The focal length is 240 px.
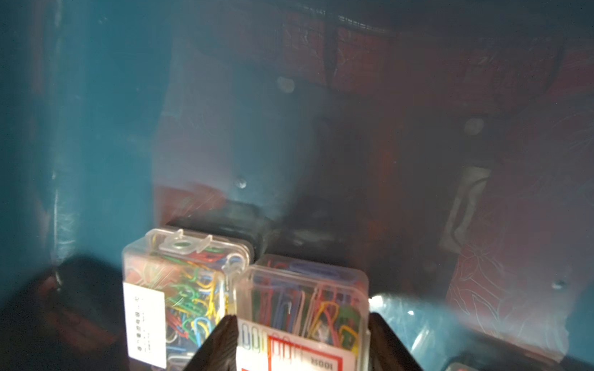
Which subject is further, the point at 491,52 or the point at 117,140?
the point at 117,140

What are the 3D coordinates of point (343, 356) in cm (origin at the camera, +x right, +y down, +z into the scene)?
(1.6, 5.4, 8.1)

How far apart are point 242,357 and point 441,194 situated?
3.79 inches

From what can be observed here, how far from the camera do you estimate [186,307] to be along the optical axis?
10.1cm

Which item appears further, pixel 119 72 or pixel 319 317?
pixel 119 72

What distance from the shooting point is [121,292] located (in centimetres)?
13.7

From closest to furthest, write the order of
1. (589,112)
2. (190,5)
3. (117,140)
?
(589,112) < (190,5) < (117,140)

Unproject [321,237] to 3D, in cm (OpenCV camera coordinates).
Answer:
(1.1, 2.2, 10.7)

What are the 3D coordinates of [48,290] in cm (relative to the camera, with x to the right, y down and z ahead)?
(-13.7, 5.5, 13.6)

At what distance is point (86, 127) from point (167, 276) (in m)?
0.082

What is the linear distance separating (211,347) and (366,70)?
10.4 cm

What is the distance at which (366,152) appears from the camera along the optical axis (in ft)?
0.316

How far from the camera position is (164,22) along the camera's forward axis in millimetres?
103

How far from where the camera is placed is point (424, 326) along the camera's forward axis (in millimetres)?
104

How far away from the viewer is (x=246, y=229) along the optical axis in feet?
0.375

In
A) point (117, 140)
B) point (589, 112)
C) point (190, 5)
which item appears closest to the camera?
point (589, 112)

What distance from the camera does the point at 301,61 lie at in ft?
0.312

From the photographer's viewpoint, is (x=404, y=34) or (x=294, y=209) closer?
(x=404, y=34)

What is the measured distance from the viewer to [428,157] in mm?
92

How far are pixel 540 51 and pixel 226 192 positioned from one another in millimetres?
126

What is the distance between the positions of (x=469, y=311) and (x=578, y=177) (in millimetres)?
60

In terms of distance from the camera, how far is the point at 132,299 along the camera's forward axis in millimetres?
106

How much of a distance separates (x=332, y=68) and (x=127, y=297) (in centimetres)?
12.5
